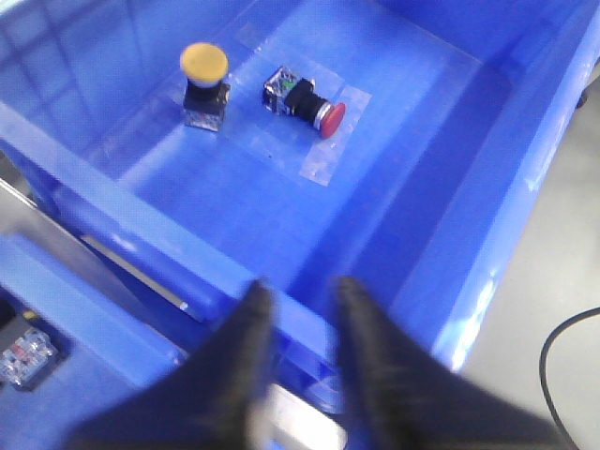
1. How far back from the lens is the spot at pixel (177, 219) in centimeters?
39.5cm.
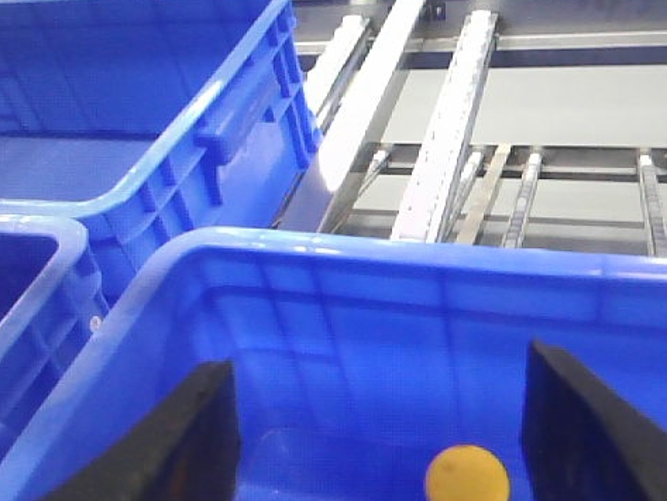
2. How far back from the lens is the spot at pixel (632, 321) in centimeters?
30.6cm.
